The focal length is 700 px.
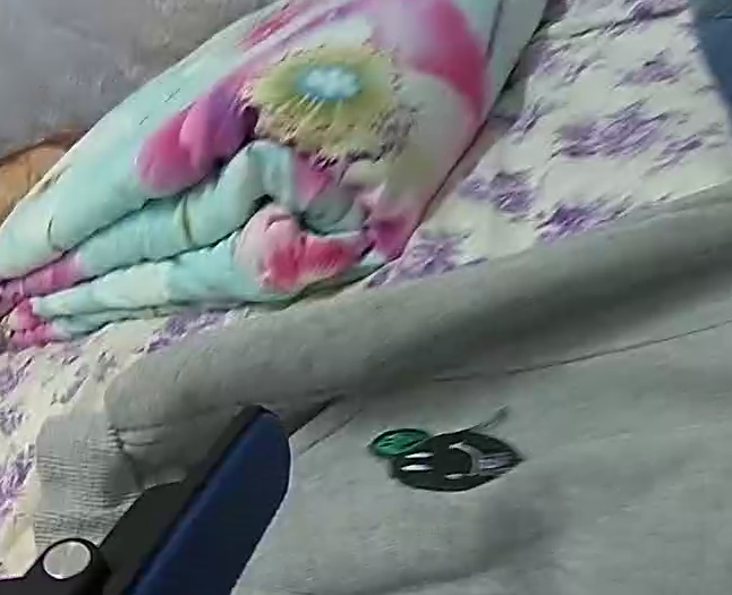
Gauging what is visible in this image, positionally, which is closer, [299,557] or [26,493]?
[299,557]

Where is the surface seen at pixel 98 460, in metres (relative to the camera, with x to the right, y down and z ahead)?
(-0.097, 0.057, 0.230)

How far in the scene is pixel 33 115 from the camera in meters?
0.896

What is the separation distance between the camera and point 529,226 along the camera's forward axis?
0.322m

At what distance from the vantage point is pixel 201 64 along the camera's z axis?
55.7 centimetres

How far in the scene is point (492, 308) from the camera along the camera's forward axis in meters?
0.214

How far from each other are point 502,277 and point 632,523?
0.295 feet

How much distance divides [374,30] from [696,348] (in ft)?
0.895

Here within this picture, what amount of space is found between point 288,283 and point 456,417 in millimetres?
154

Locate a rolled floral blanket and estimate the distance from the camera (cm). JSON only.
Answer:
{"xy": [286, 135], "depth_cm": 32.7}

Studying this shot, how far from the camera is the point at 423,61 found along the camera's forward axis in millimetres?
376

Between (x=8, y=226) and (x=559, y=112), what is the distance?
0.450 metres

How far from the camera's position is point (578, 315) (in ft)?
0.703

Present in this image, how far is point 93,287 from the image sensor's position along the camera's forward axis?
0.464m

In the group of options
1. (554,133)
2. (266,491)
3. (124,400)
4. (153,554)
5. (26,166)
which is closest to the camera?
(153,554)

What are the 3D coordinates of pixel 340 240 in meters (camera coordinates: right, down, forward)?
(-0.013, -0.027, 0.345)

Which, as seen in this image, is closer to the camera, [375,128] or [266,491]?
[266,491]

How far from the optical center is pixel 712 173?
0.963 ft
